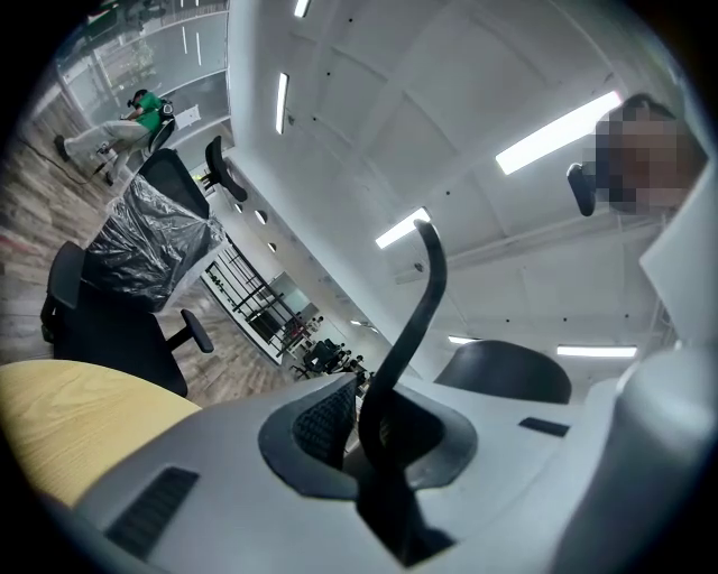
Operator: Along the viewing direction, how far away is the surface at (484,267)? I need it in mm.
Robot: 2646 millimetres
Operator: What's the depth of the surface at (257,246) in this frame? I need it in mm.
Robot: 5589 millimetres
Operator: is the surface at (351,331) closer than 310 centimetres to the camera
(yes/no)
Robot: No
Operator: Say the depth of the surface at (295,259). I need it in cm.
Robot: 559.1 centimetres
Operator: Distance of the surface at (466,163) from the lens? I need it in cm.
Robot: 188.9 centimetres
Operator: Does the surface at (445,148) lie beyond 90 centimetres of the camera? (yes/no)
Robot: Yes
